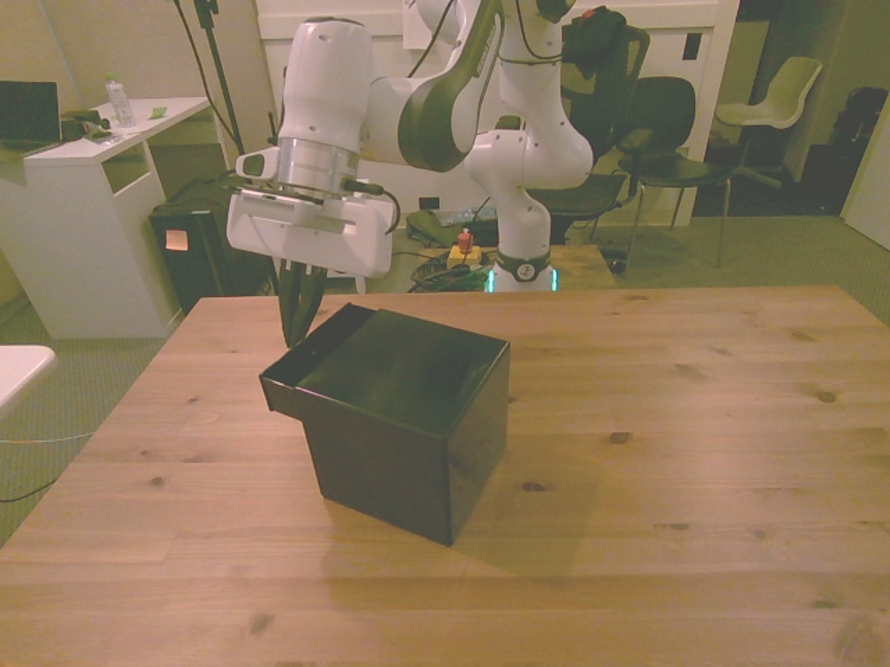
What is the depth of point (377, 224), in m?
0.550
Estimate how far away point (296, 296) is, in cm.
60.2
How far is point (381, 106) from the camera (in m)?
0.589
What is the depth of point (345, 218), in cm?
56.5
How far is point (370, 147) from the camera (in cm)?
62.1
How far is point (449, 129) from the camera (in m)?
0.569
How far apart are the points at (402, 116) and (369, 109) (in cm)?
4.7
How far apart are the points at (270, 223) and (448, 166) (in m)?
0.207
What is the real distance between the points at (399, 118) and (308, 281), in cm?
20.0
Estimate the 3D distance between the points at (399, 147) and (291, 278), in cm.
18.7
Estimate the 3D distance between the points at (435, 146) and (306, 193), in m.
0.145
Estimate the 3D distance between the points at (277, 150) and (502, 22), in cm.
32.8
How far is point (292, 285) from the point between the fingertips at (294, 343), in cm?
6.8
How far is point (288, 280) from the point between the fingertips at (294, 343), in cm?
7.4
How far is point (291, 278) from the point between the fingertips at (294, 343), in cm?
7.6
